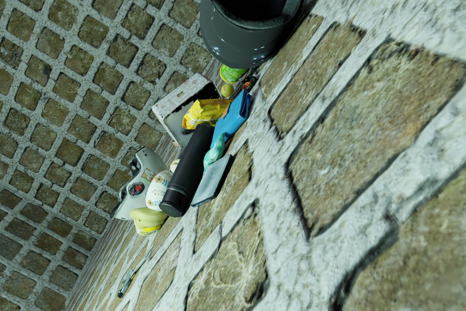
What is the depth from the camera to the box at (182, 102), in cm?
115.7
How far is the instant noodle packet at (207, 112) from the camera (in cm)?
103.4
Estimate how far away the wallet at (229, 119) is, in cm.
93.0
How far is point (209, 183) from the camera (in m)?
0.797
